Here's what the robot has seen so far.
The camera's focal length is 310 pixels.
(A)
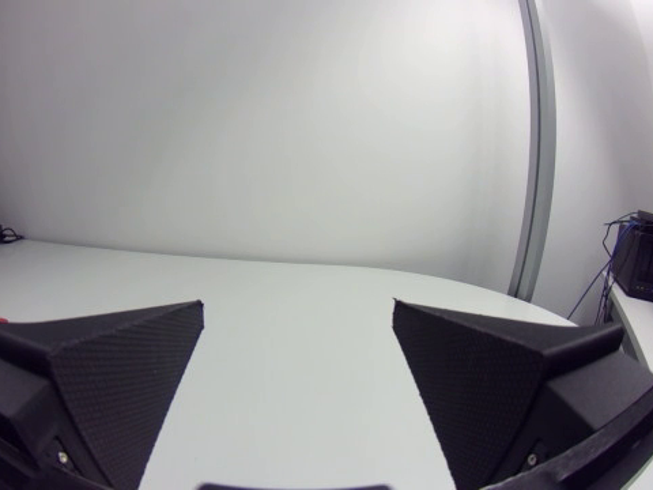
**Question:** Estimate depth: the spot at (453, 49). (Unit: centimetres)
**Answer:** 68.3

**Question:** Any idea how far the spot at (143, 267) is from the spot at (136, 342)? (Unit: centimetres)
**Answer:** 69.0

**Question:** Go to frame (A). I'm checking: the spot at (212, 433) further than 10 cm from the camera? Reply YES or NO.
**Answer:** YES

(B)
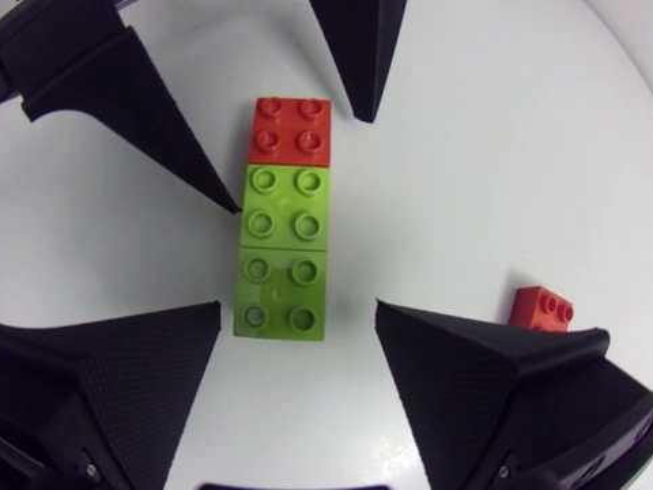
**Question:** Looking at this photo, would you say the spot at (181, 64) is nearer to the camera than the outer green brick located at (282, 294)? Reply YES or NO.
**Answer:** NO

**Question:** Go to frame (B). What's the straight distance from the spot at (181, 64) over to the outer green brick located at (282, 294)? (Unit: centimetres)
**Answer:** 14.8

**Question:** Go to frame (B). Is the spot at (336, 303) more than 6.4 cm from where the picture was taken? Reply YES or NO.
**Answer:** YES

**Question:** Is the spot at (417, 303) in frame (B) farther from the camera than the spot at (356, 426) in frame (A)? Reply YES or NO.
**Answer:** NO

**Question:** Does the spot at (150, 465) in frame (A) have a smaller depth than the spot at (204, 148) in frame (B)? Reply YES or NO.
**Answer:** NO

